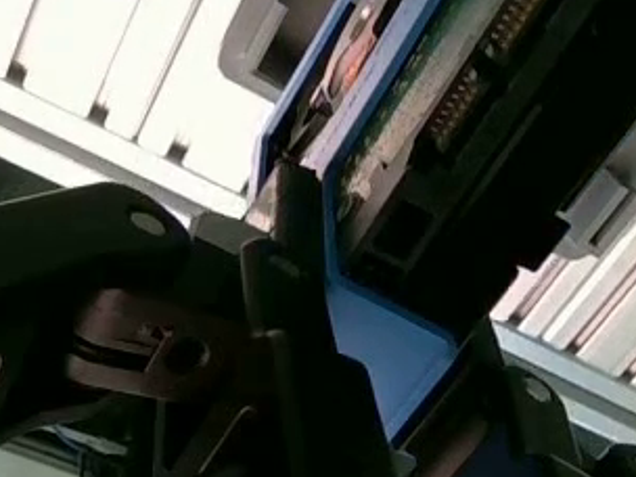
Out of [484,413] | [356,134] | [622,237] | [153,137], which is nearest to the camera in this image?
[484,413]

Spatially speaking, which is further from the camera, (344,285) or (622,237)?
(622,237)

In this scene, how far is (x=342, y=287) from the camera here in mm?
129

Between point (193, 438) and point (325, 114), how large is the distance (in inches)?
4.34

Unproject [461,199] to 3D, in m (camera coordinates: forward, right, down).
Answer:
(0.128, 0.022, -0.006)

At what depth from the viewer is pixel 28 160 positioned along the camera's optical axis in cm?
39.6

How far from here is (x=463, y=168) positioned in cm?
12.7

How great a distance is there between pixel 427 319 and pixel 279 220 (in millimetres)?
29

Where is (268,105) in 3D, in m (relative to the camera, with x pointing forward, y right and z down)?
(0.390, -0.023, -0.061)

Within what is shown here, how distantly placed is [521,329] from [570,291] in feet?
0.106

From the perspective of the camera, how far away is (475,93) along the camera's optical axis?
12.4 cm

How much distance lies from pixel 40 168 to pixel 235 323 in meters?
0.317

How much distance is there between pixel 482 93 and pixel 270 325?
49 mm

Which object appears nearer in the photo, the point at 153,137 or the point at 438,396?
the point at 438,396

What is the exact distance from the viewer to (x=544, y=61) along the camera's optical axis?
0.120 metres

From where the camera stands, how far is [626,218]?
1.277 ft

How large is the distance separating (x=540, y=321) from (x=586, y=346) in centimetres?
3.2

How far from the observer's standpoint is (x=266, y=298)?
10.5 cm

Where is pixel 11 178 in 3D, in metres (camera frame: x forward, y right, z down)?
(1.256, -0.463, -0.089)

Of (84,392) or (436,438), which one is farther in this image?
(436,438)

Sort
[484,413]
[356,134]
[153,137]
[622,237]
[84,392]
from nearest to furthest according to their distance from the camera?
[84,392]
[484,413]
[356,134]
[153,137]
[622,237]

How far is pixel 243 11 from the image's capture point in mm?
366

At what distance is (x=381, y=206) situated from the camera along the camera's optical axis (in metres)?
0.130
